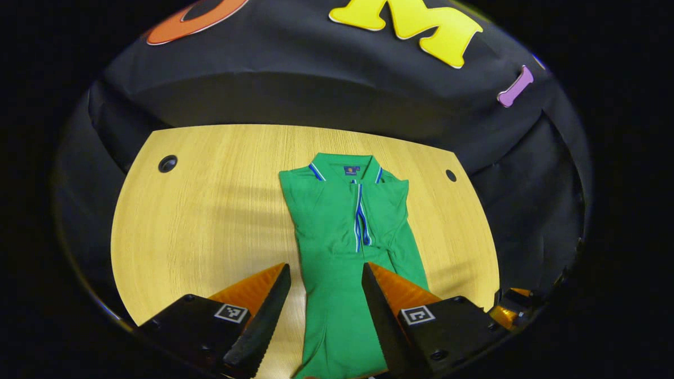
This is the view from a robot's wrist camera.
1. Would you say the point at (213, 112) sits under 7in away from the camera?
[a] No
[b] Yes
[a]
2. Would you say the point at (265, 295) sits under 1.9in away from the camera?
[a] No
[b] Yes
[a]
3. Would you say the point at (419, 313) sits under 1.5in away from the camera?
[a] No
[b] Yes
[a]
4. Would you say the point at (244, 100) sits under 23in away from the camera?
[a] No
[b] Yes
[b]
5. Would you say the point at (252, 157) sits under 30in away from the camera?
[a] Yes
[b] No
[a]
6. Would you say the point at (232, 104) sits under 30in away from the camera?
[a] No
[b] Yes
[b]
